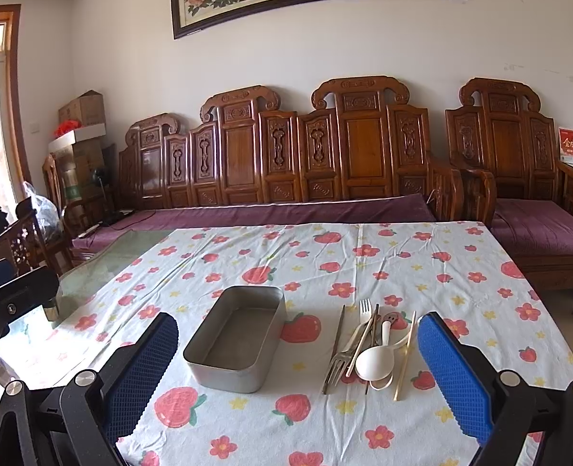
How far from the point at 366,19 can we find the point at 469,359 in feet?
5.598

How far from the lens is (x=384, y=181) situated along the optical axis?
1.439 meters

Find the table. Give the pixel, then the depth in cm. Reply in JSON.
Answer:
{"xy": [300, 462], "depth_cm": 27.0}

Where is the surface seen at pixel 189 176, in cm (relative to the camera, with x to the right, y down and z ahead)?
(-61.9, -35.9, 178.4)

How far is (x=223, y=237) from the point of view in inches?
37.27

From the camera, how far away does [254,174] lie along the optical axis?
5.403 feet

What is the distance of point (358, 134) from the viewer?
4.717ft

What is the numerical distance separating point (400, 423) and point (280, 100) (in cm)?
161.5

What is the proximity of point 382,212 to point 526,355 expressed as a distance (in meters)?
0.968

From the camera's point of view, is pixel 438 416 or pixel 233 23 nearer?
pixel 438 416

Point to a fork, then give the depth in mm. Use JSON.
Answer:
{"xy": [358, 330], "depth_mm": 468}

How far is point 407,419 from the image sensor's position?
0.973ft

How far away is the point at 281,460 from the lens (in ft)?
0.905

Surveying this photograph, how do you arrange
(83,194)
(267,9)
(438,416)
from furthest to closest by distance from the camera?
(83,194) → (267,9) → (438,416)

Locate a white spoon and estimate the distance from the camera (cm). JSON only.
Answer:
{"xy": [375, 361], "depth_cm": 36.5}

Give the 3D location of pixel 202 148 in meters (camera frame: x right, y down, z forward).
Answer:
(-0.524, -0.521, 1.725)

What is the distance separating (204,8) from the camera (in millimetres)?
1414

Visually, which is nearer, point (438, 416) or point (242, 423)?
point (438, 416)

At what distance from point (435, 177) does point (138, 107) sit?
6.499ft

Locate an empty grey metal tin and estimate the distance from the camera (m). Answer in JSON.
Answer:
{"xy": [236, 338], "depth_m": 0.498}

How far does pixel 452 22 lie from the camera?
43.05 inches
